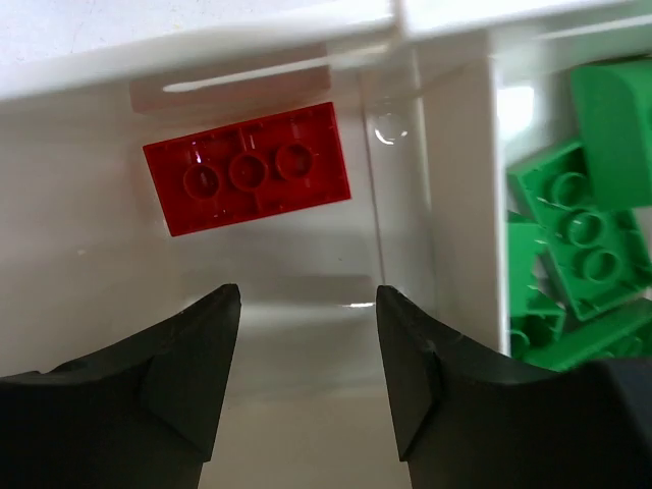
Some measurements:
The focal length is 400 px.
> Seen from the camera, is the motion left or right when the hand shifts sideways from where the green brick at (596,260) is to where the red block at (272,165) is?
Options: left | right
left
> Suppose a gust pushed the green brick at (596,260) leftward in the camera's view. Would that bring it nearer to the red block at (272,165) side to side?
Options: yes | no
yes
